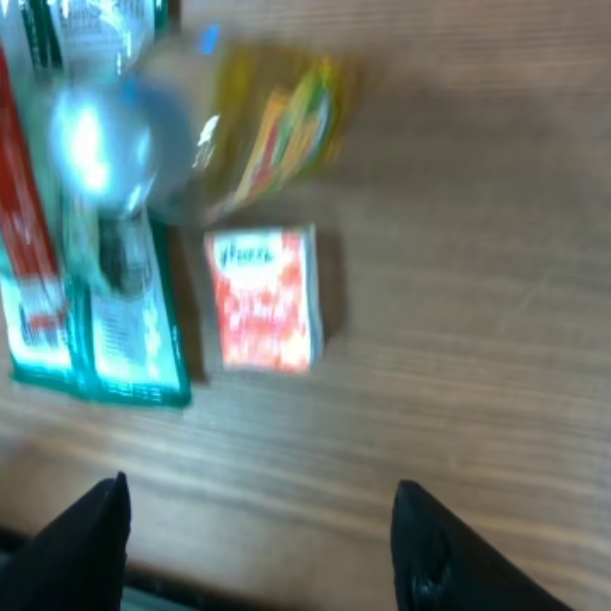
Before I pick it up, is the red packet at pixel (262, 260) wider than 74 millimeters?
A: Yes
B: No
B
distance from camera to the red packet at pixel (262, 260)?
A: 273 millimeters
B: 133 millimeters
A
how long is the red packet at pixel (262, 260) actually, not in the image
A: 127 millimeters
B: 75 millimeters
B
